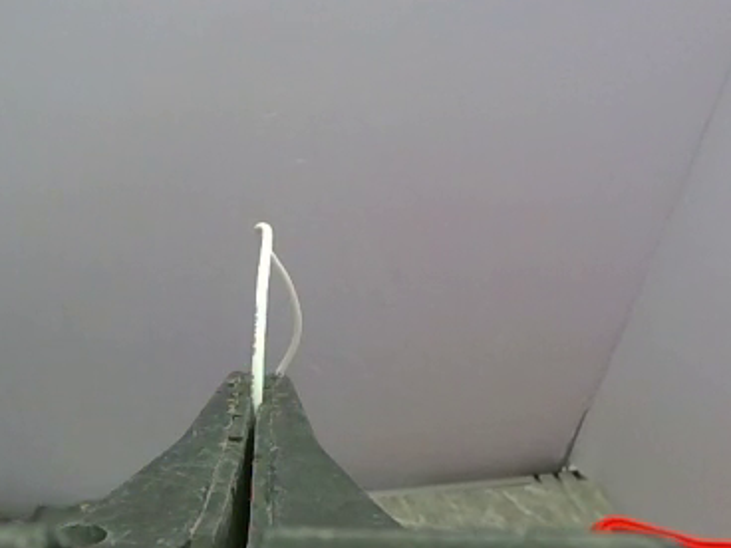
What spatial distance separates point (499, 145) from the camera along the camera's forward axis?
0.77m

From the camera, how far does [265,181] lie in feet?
2.34

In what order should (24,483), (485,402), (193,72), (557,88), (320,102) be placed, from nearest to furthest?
(193,72) < (320,102) < (557,88) < (24,483) < (485,402)

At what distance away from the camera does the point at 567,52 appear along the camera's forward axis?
0.74 metres

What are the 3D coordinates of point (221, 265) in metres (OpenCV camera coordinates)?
(-0.140, -0.008, 0.744)

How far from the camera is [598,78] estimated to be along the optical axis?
76.7cm

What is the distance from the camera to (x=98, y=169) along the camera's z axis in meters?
0.66

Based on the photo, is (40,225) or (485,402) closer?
(40,225)

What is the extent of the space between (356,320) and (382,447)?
0.20 meters

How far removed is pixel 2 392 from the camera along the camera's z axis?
744 millimetres

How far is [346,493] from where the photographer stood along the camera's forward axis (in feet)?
0.29

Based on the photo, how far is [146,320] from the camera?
751 mm

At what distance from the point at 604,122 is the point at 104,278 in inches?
20.03

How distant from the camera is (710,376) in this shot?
2.807 feet

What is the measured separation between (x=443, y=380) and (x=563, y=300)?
0.531 feet

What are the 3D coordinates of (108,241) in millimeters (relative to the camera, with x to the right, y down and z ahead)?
(-235, -30, 694)

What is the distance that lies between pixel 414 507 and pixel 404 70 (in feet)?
1.70

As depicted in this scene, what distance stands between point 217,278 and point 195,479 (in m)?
0.67

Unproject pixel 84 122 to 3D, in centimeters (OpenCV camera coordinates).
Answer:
(-23.4, -12.7, 63.3)

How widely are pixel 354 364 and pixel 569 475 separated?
0.37 meters

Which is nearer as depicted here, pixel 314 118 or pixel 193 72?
pixel 193 72

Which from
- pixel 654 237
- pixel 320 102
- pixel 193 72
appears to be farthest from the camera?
pixel 654 237
